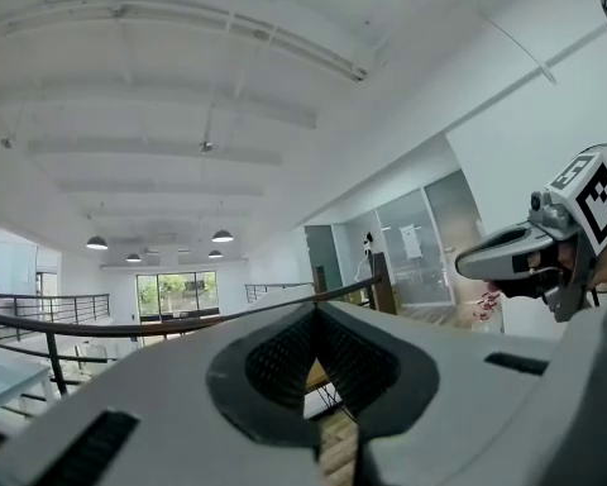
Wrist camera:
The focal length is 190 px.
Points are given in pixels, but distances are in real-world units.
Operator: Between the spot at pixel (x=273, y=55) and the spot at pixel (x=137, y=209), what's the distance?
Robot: ~6.015 metres
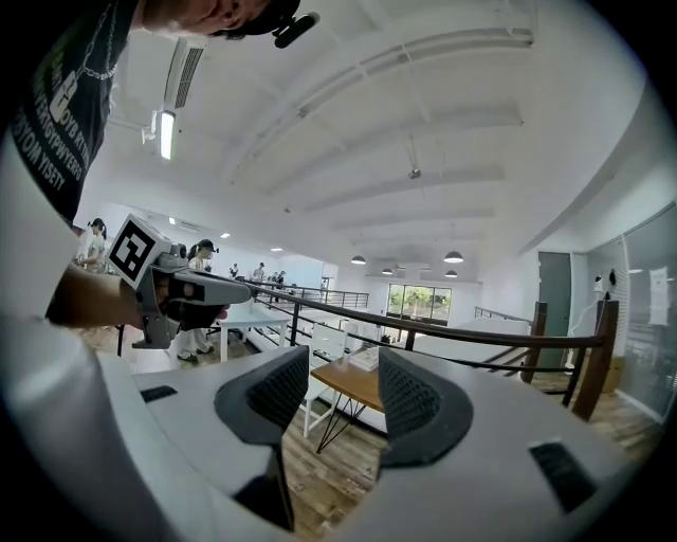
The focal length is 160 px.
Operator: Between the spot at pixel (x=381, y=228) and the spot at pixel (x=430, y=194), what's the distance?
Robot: ~2.489 metres
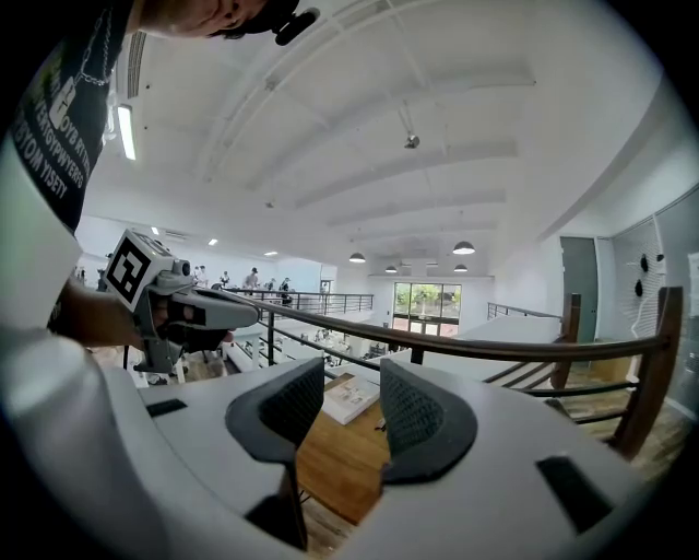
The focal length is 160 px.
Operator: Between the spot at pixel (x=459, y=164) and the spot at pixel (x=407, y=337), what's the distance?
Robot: ~3.697 metres
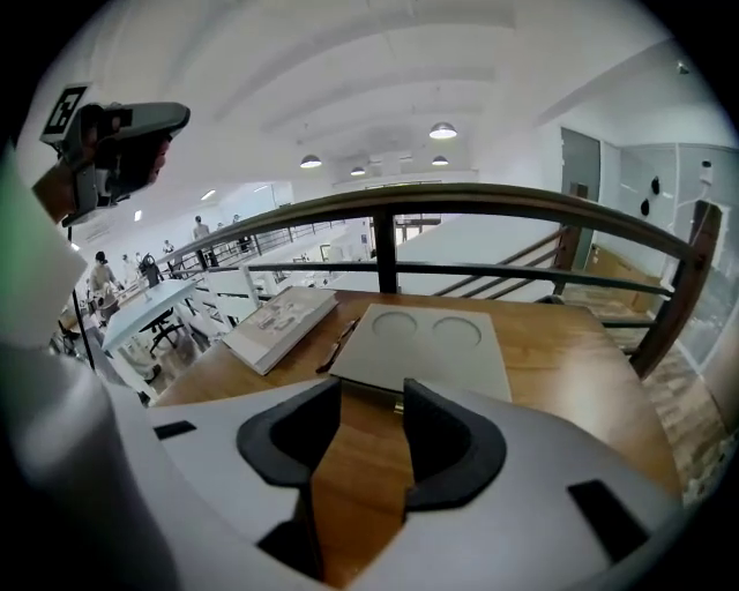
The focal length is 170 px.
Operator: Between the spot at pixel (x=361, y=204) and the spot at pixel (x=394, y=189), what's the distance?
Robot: ~0.098 metres
